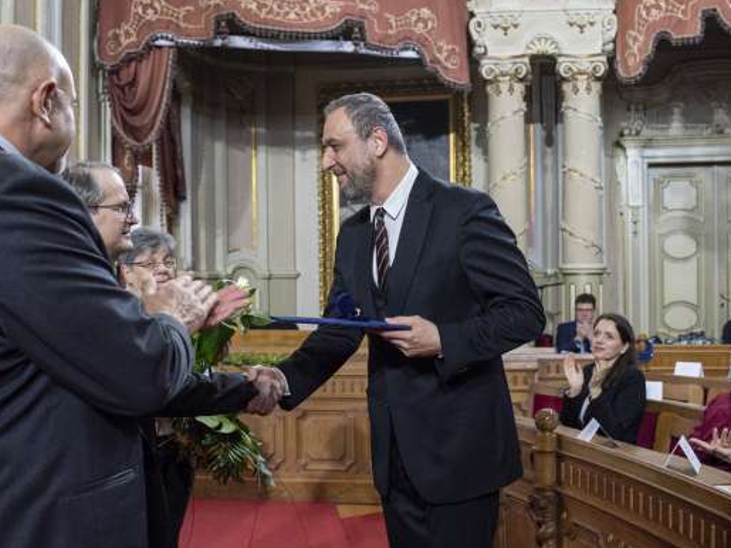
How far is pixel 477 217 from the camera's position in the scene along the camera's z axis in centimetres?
202

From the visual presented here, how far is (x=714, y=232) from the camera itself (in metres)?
10.0

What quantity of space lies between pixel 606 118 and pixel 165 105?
5019mm

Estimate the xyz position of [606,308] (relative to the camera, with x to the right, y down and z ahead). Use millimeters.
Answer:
(2495, 359, 9197)

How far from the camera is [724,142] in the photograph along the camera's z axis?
389 inches

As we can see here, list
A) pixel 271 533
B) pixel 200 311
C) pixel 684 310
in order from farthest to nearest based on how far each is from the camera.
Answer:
1. pixel 684 310
2. pixel 271 533
3. pixel 200 311

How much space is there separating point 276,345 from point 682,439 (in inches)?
179

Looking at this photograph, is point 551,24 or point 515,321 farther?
point 551,24

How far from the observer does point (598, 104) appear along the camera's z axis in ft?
27.3

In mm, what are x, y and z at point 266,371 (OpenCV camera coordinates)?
(-242, 237, 2191)

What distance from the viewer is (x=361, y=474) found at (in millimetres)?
5707

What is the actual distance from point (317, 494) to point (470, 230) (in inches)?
160

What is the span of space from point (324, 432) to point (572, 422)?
2.08 meters

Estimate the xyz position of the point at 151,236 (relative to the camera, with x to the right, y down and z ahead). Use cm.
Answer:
(-71, -13, 302)

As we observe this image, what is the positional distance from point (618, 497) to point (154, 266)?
1.60m

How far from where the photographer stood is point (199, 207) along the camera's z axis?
9702mm

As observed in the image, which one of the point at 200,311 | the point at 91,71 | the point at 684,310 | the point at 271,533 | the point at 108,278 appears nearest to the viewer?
the point at 108,278

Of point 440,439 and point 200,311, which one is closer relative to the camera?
point 200,311

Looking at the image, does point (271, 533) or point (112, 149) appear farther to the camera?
point (112, 149)

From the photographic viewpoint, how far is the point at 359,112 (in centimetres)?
208

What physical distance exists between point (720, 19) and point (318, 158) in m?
4.51

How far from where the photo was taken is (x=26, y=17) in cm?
604

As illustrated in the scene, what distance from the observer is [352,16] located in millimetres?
7633
